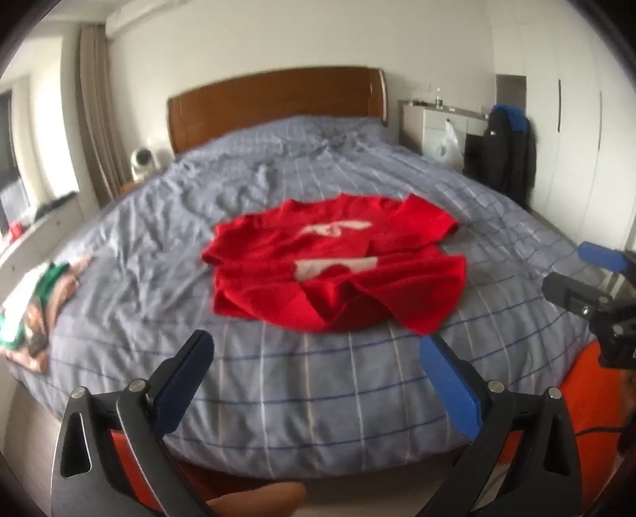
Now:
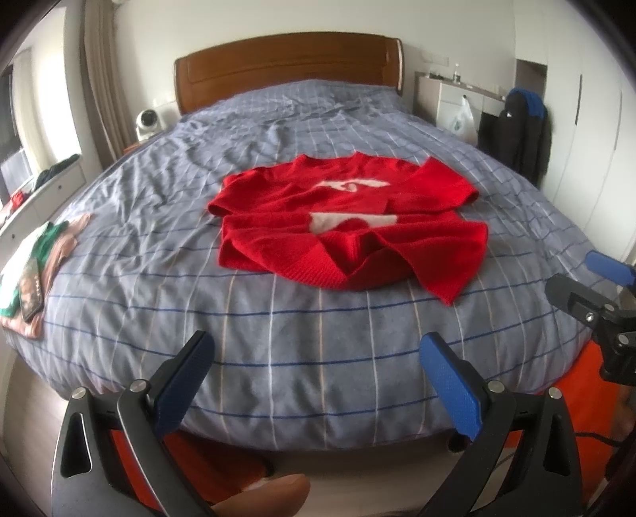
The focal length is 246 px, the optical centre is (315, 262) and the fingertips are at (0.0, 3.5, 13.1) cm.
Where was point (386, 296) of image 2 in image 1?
[367, 335]
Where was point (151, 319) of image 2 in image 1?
[153, 362]
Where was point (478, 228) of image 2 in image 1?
[457, 262]
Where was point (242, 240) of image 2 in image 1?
[233, 290]
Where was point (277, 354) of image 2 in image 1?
[269, 393]
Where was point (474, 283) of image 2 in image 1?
[454, 316]
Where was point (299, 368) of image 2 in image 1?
[288, 405]
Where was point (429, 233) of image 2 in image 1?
[408, 273]
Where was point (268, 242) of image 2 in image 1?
[257, 292]
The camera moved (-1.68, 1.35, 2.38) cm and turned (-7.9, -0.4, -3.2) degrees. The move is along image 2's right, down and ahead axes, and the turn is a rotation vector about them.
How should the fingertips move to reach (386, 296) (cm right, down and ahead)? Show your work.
Match in image 1: (367, 335)
Lens distortion: small
Without the rotation = (367, 335) rotated by (7.9, 0.4, 3.2) degrees = (364, 302)
Shift in x = 364 - 386 = -22 px
Pixels from centre = 364 - 315 = 49 px
Depth = (focal length * move right - pixels from centre * move ahead) / shift = (246 * (-1.68) - 49 * 2.38) / (-22) = (-413.28 - 116.62) / (-22) = -529.9 / (-22) = 24.1 cm
Right of the camera ~ 7.2 cm
Down from the camera ~ 3.4 cm
From the fingertips = (right, down, depth) - fingertips = (7.2, 3.4, 24.1) - (0.0, 3.5, 13.1) = (7.2, -0.1, 11.0) cm
Between the fingers? no
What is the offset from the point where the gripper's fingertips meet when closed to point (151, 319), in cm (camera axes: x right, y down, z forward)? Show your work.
Match in image 1: (153, 362)
Lens distortion: too large to triangulate
Depth ~ 23.5 cm
Right of the camera ~ -19.1 cm
Down from the camera ~ 6.6 cm
From the fingertips = (right, down, depth) - fingertips = (-19.1, 6.6, 23.5) - (0.0, 3.5, 13.1) = (-19.1, 3.1, 10.4) cm
Between the fingers? no
